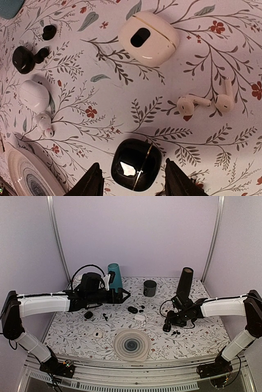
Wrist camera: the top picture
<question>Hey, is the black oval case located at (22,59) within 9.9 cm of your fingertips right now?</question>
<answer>No.</answer>
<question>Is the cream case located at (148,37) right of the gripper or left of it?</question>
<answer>Right.</answer>
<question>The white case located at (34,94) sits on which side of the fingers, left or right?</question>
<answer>Left.</answer>
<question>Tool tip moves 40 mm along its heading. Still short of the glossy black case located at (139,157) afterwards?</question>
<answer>No.</answer>
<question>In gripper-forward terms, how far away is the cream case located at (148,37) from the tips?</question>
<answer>5.6 cm.</answer>
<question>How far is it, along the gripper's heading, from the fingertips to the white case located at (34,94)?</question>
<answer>7.8 cm.</answer>
